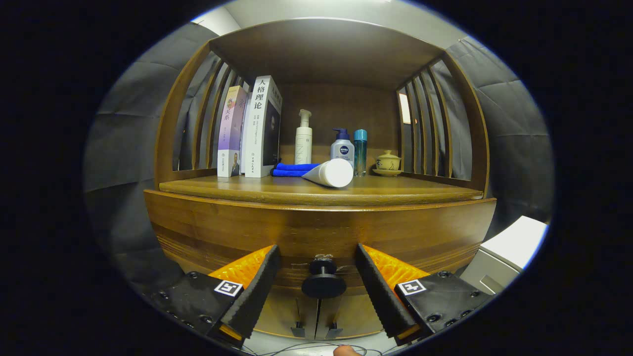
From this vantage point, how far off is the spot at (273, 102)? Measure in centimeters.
around 33.6 cm
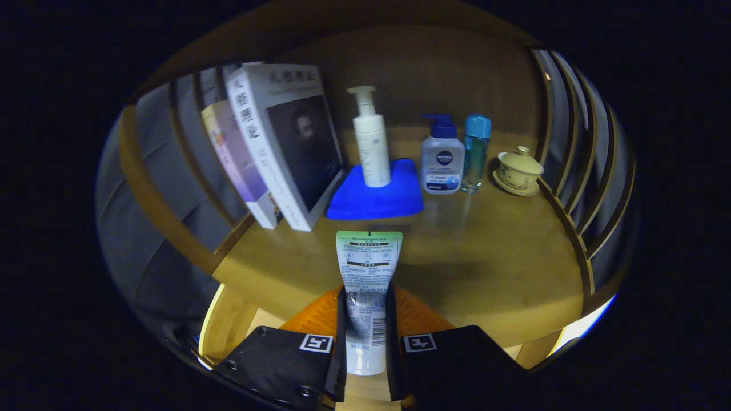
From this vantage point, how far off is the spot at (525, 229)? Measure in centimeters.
around 18.7 cm
